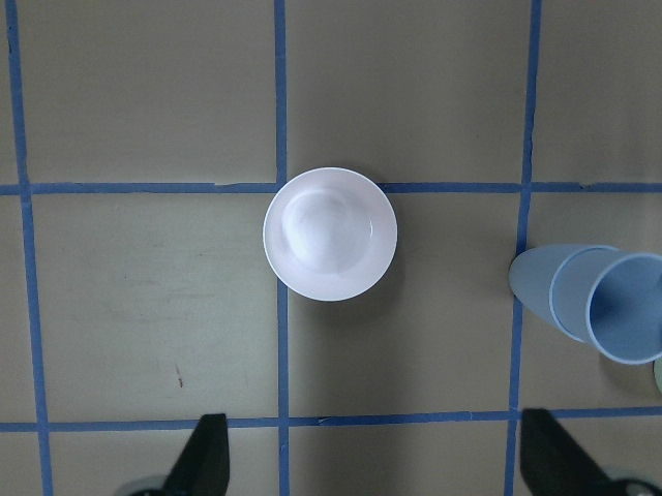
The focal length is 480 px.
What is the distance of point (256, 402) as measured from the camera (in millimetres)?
497

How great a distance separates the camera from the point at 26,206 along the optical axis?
0.45 m

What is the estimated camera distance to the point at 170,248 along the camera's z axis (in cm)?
46.4

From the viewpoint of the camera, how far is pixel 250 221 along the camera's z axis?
46.4cm

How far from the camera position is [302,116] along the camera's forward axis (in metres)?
0.45

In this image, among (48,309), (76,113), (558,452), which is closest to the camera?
(558,452)

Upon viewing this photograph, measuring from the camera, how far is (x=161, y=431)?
49.6 centimetres

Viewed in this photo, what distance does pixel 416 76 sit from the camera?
1.472ft

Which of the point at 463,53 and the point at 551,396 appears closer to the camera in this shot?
the point at 463,53

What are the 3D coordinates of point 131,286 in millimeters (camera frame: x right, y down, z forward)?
(-201, 39, 469)

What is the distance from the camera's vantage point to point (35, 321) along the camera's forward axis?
470mm

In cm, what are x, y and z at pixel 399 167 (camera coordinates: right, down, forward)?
(5.8, -7.6, 46.3)

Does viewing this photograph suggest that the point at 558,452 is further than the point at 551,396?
No

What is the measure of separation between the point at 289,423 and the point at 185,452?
406 mm

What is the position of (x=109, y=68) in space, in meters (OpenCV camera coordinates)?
(-0.207, -0.160, 0.433)

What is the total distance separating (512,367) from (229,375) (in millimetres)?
293

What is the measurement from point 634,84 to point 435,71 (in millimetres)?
192

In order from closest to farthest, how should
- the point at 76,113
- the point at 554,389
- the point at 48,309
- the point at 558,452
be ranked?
the point at 558,452 < the point at 76,113 < the point at 48,309 < the point at 554,389

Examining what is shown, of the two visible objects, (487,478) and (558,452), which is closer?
(558,452)

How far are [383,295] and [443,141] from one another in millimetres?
161

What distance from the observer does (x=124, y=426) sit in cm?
49.3

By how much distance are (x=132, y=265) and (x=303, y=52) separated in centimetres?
25.7

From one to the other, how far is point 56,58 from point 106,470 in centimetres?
40.8
